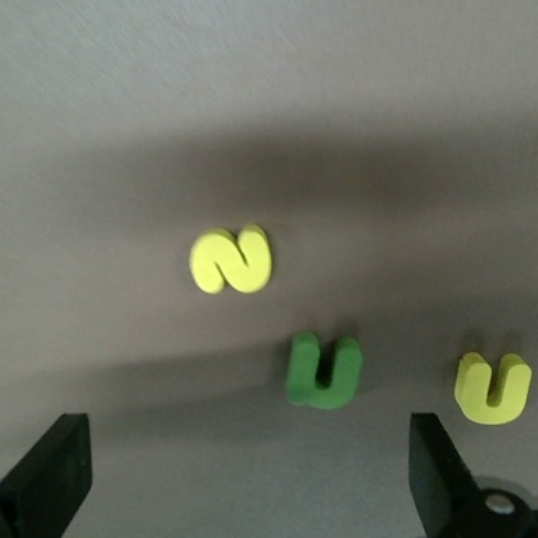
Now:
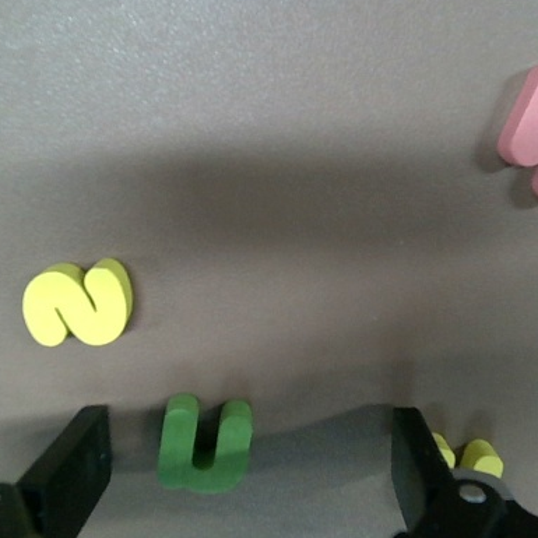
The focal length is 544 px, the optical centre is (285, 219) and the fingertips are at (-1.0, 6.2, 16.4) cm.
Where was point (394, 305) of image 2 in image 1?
[475, 260]
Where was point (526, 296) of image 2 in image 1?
out of view
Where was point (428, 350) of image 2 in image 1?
[500, 295]
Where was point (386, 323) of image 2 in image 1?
[468, 274]
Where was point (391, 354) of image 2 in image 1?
[471, 298]
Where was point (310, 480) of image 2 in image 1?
[404, 400]
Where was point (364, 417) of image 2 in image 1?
[448, 348]
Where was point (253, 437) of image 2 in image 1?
[362, 365]
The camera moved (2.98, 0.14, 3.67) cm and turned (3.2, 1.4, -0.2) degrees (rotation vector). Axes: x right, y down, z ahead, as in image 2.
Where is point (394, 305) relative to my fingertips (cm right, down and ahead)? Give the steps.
Same point in image 1: (475, 260)
Lens distortion: small
Corrected for the turn = (475, 260) rotated by (-3.2, -1.4, 0.2) degrees = (461, 291)
Disparity in x = 461 - 394 = 67 px
Pixels from centre = 461 - 285 = 176 px
Depth = (focal length * move right - pixels from centre * move ahead) / disparity = (544 * 2.98 - 176 * 3.67) / 67 = (1621.12 - 645.92) / 67 = 975.2 / 67 = 14.6 cm
Right of the camera = (x - centre x) * depth / focal length = (394 - 285) * 14.6 / 544 = 2.9 cm
Down from the camera = (y - centre y) * depth / focal length = (305 - 219) * 14.6 / 544 = 2.3 cm
Offset = (right, down, depth) - fingertips = (2.9, 2.3, 14.6) - (-1.0, 6.2, 16.4) = (3.9, -3.9, -1.8) cm
If I closed now, would that point be between the fingertips? no
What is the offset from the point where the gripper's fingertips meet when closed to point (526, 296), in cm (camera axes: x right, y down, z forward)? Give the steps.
Same point in image 1: out of view, so can't triangulate
Depth by eye: about 14.7 cm
Right of the camera = (x - centre x) * depth / focal length = (526 - 285) * 14.7 / 544 = 6.5 cm
Down from the camera = (y - centre y) * depth / focal length = (296 - 219) * 14.7 / 544 = 2.1 cm
Offset = (right, down, depth) - fingertips = (6.5, 2.1, 14.7) - (-1.0, 6.2, 16.4) = (7.5, -4.1, -1.7) cm
If I closed now, would that point be between the fingertips? no
